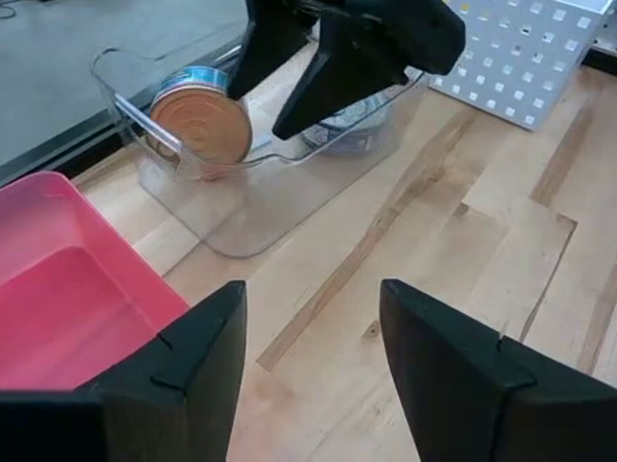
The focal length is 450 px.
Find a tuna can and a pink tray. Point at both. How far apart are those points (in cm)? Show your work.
Tuna can: at (193, 109), depth: about 31.6 cm
Pink tray: at (6, 301), depth: about 30.6 cm
Difference across the image: about 18.6 cm
Depth difference = 31.6 - 30.6 = 1.0 cm
Distance = sqrt(difference across the image^2 + depth difference^2) = sqrt(18.6^2 + 1.0^2) = 18.6 cm
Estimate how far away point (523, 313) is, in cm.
31.5
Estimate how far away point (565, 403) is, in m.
0.05
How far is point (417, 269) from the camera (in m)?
0.34
